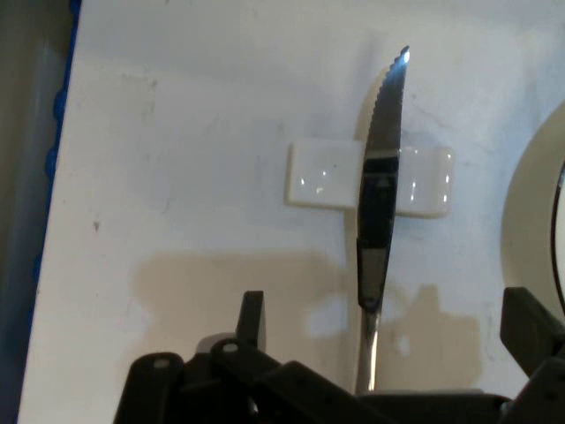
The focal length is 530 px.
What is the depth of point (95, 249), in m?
0.28
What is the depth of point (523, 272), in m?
0.25
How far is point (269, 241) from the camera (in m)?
0.27
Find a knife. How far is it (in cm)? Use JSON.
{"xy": [380, 177], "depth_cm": 24.1}
